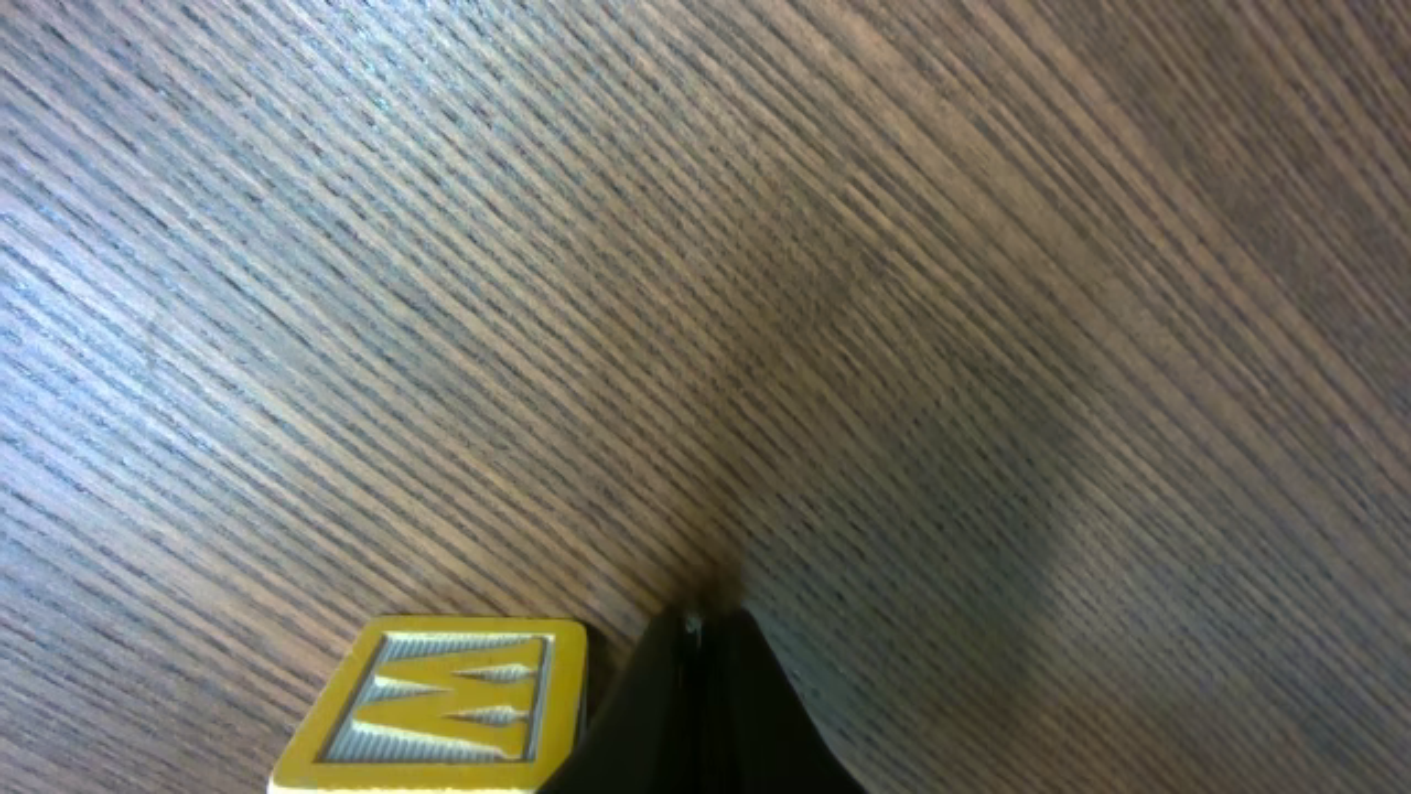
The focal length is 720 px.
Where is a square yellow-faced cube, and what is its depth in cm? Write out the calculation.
Pixel: (444, 715)
Opposite edges: (314, 704), (580, 704)
Span in pixels = 580 - 314 = 266 px
Actual span: about 3.0 cm
Distance from the camera = focal length * actual span / span in pixels = 720 * 3.0 / 266 = 8.1 cm
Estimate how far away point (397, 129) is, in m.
0.08
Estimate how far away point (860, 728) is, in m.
0.11
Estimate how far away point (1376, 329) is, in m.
0.10
